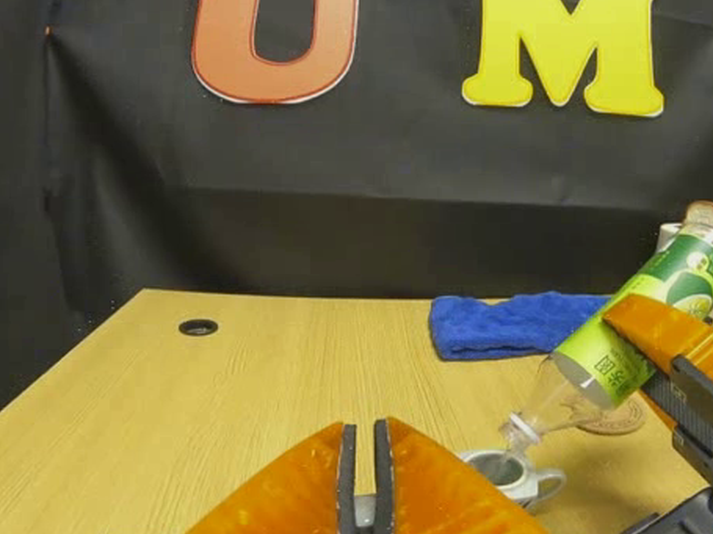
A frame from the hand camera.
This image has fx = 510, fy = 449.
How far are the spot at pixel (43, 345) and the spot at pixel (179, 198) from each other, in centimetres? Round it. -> 39 cm
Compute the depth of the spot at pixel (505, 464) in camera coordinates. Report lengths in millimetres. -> 291 mm
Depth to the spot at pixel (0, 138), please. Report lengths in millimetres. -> 620 mm
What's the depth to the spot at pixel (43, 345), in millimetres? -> 745 mm
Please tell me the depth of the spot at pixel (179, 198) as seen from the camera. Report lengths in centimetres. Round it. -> 76 cm
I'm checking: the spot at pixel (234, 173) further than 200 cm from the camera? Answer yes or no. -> No
